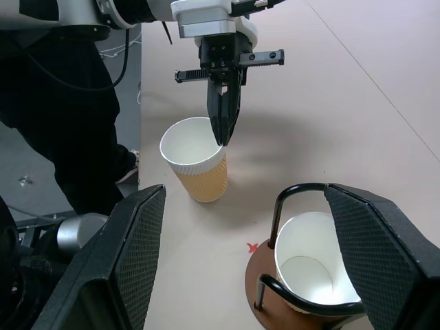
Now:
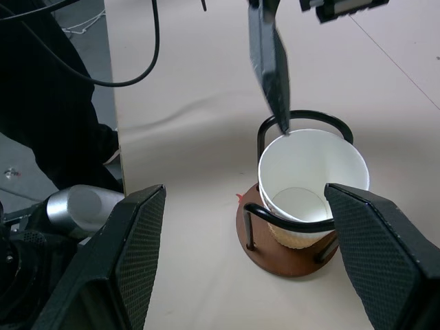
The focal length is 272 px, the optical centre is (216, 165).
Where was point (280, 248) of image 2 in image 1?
[289, 311]
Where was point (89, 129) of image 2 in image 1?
[107, 151]
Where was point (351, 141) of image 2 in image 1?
hidden
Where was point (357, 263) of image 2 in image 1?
on the gripper
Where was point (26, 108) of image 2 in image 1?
[50, 129]
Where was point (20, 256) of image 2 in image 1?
[24, 286]
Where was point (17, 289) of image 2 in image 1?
[16, 321]
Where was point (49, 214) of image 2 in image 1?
[59, 241]
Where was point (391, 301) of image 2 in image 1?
on the gripper
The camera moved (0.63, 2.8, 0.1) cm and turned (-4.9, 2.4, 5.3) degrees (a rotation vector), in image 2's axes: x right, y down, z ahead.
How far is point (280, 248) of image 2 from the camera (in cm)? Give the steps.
In image 1: (289, 311)
Lens distortion: small
Without the rotation = (289, 311) rotated by (4.9, -2.4, -5.3) degrees = (286, 275)
Parallax in y = 275 - 248 = 27 px
Pixels from centre = 275 - 165 = 110 px
Depth = (focal length · move down - pixels from centre · move ahead) / parallax = (272 · 2.8 - 110 · 0.1) / 27 = (761.6 - 11) / 27 = 750.6 / 27 = 27.8 cm
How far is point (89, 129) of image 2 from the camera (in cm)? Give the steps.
In image 1: (107, 151)
Lens distortion: small
Without the rotation = (107, 151) rotated by (4.9, -2.4, -5.3) degrees = (91, 138)
Parallax in y = 138 - 129 = 9 px, too small to triangulate
Depth by eye ≈ 84.3 cm
